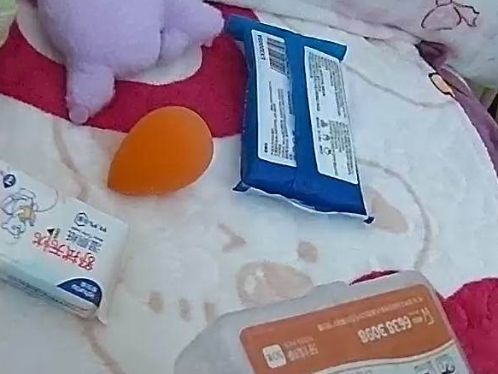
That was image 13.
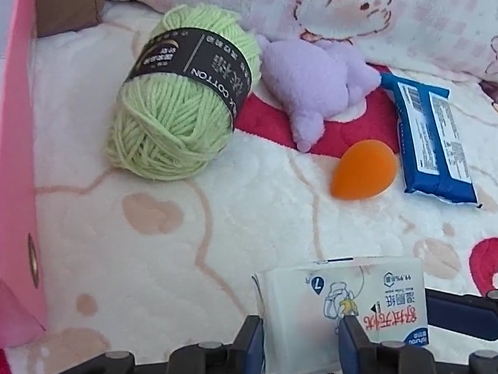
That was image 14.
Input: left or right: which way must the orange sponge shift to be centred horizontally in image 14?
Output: Left.
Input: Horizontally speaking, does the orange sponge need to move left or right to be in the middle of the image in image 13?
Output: Right.
